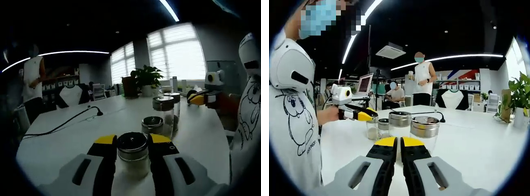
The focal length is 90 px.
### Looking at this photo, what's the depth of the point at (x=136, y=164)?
Close to 14.2 cm.

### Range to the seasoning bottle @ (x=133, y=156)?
Roughly 9.8 cm.

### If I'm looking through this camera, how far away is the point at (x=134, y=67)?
321.4 cm or so.

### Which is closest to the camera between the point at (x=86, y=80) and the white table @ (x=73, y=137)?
The white table @ (x=73, y=137) sits closer.

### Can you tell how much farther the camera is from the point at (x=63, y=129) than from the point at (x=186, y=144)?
By about 10.4 cm.

